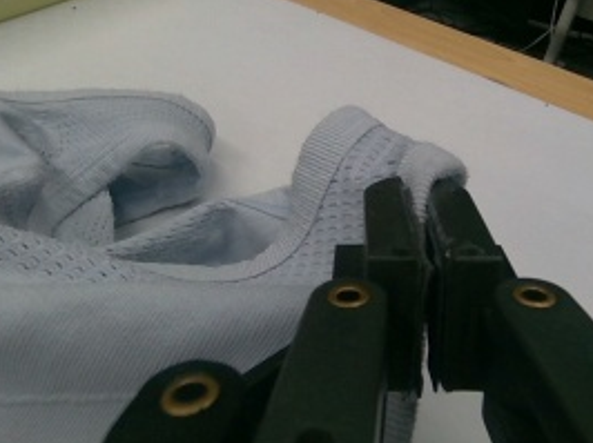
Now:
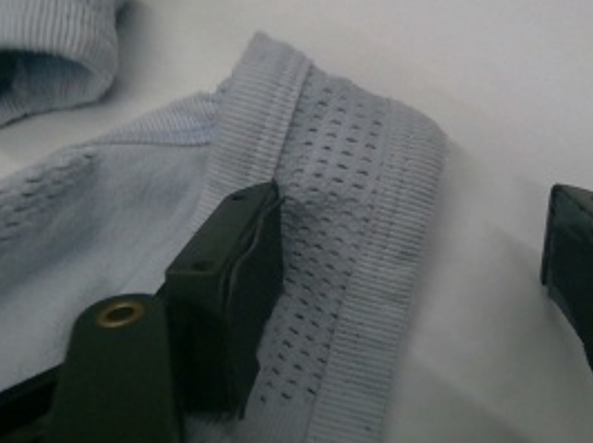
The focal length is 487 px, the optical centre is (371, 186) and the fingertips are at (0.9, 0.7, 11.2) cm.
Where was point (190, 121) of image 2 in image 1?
[270, 201]
